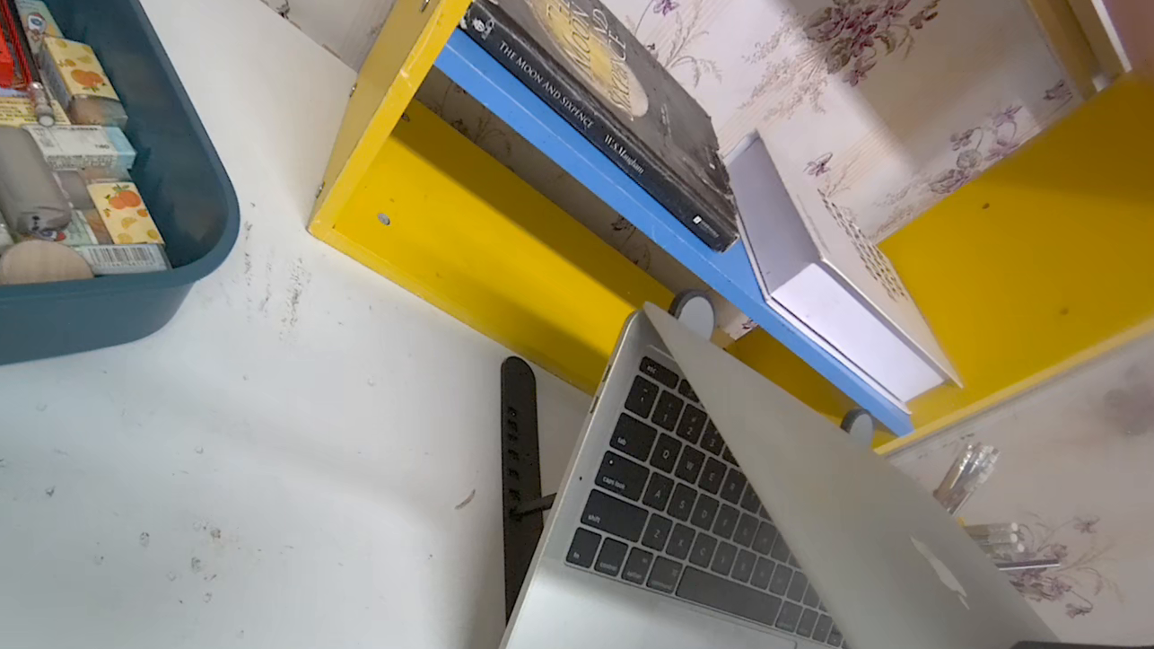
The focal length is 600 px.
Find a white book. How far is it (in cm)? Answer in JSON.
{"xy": [824, 272], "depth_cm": 41.5}
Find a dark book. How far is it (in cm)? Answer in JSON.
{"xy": [555, 37], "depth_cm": 34.9}
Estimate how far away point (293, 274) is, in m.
0.359
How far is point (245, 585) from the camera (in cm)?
26.1
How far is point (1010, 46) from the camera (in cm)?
53.0
